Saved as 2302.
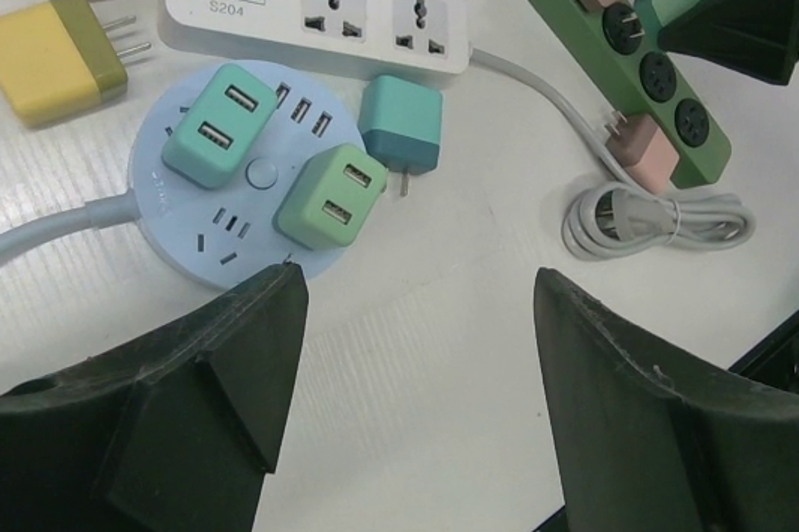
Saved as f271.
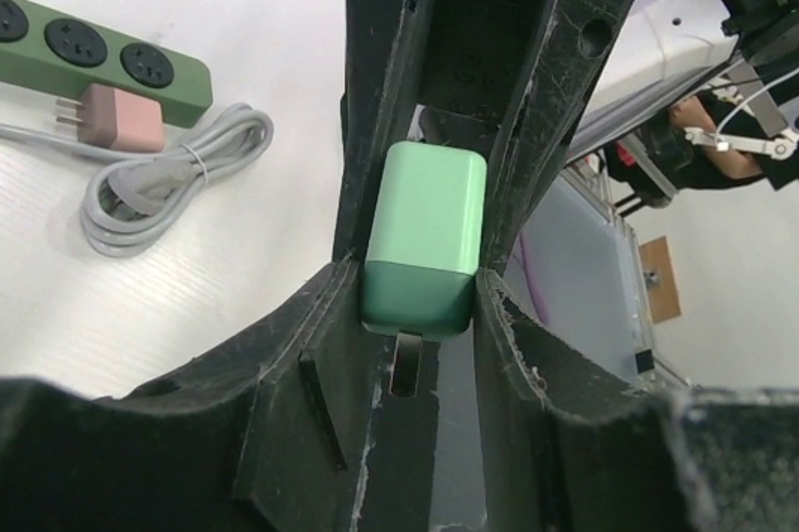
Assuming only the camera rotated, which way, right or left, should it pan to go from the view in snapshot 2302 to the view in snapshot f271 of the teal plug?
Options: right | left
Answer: left
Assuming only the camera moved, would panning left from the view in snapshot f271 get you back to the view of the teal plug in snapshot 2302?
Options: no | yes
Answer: no
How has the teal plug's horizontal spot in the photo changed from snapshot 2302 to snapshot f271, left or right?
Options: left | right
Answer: right
